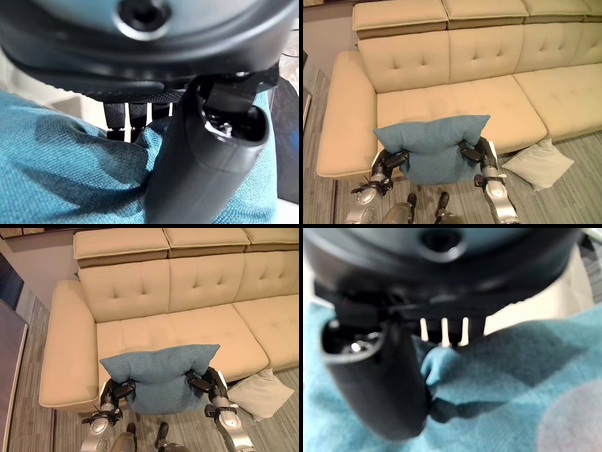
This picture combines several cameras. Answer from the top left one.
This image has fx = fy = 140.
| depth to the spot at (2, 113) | 9.8 cm |
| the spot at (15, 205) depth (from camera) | 7.8 cm |
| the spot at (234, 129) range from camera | 6.2 cm |
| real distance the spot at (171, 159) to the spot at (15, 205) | 8.8 cm |
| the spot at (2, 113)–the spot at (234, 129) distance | 13.9 cm |
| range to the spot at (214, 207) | 7.1 cm |
